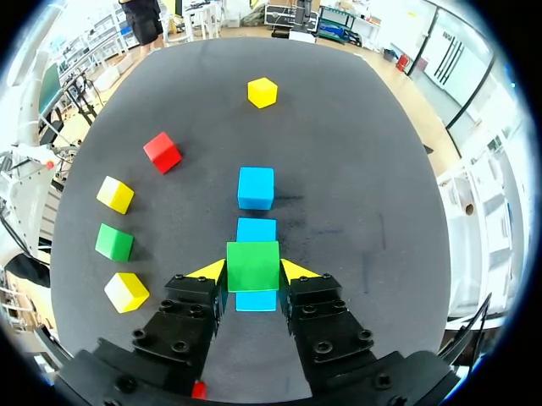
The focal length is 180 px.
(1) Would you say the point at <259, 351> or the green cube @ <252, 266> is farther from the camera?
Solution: The point at <259, 351>.
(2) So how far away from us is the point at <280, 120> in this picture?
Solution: About 217 millimetres.
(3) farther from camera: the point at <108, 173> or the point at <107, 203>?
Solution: The point at <108, 173>.
